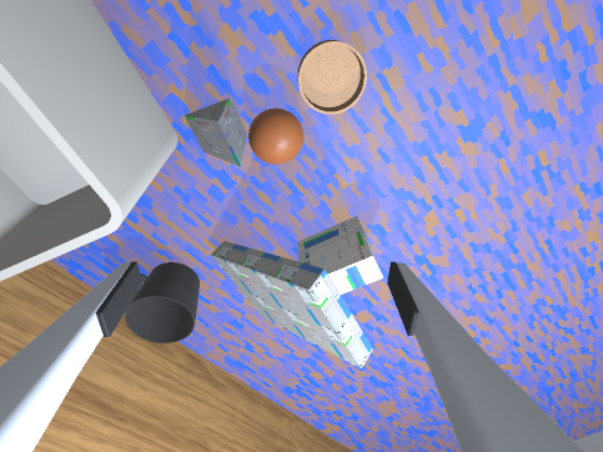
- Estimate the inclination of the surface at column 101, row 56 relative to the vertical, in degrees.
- 0°
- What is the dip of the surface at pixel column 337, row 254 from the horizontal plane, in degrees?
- 90°
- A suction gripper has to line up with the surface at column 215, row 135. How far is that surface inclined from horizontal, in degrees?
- 58°
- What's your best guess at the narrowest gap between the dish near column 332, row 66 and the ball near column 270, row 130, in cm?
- 2.0 centimeters
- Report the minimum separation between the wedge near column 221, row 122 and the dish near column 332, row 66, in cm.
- 8.5 centimeters
